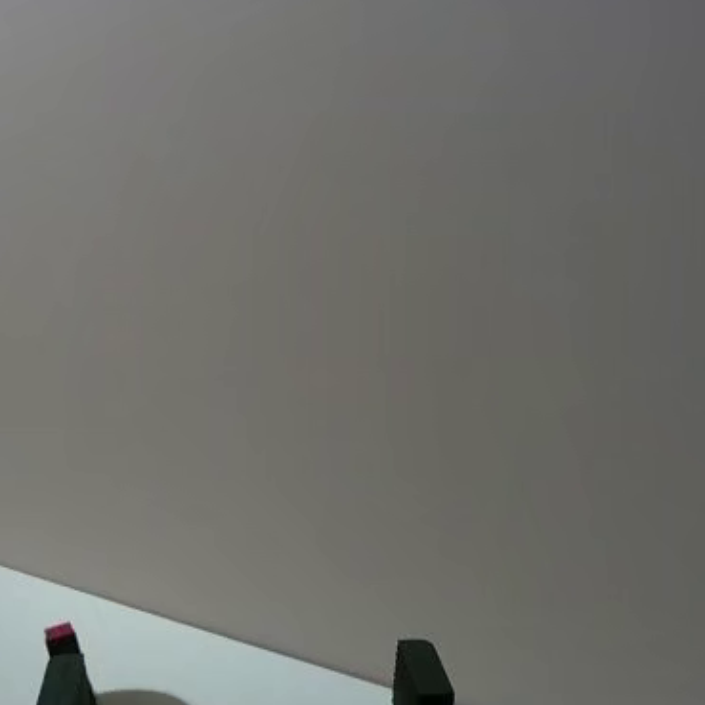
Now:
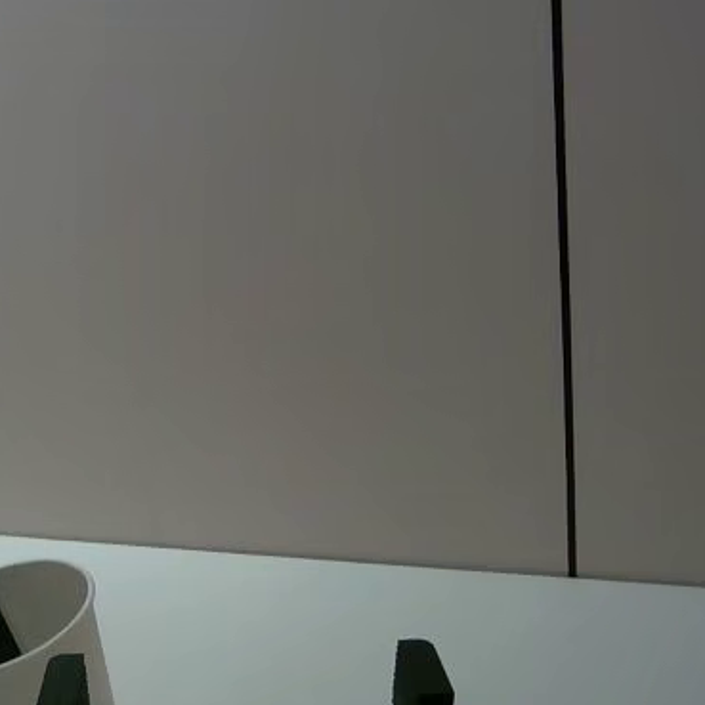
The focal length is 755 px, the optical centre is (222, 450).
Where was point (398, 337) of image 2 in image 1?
[603, 484]
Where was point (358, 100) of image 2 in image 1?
[598, 212]
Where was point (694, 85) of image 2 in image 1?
out of view
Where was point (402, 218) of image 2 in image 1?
[631, 352]
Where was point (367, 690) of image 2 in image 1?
out of view
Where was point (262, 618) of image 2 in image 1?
out of view
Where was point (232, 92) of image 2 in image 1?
[445, 188]
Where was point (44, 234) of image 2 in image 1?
[214, 309]
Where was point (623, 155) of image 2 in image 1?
out of view
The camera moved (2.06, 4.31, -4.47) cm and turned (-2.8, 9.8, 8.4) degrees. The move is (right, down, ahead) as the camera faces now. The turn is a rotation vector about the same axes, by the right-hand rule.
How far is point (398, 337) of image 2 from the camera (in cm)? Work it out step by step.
Same point in image 1: (603, 484)
Lens distortion: small
Without the rotation = (603, 484) rotated by (2.8, -9.8, -8.4) degrees = (451, 403)
Parallax in y = 403 − 337 = 66 px
Pixels from centre = 403 − 450 = -47 px
Depth = (focal length × move down − pixels from centre × move ahead) / parallax = (755 × 4.31 − (-47) × (-4.47)) / 66 = (3254.05 − 210.09) / 66 = 3043.96 / 66 = 46.1 cm
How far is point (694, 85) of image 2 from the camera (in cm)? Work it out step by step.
Same point in image 1: out of view, so can't triangulate
Estimated depth ≈ 34.5 cm
